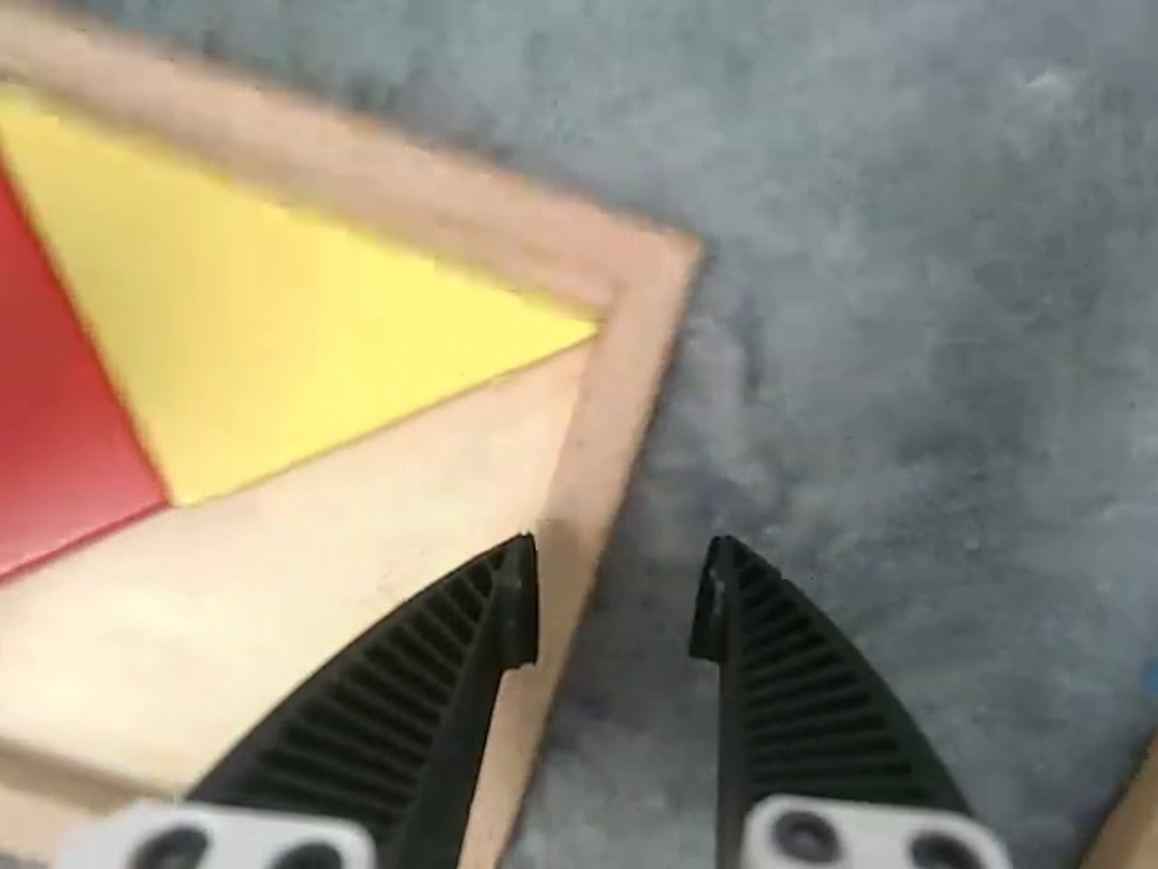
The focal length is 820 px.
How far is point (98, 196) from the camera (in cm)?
12.6
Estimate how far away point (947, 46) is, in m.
0.142
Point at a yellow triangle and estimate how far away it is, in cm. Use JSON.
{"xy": [263, 330], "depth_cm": 12.8}
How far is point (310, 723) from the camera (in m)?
0.086
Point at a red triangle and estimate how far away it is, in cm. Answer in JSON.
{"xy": [78, 478], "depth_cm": 12.5}
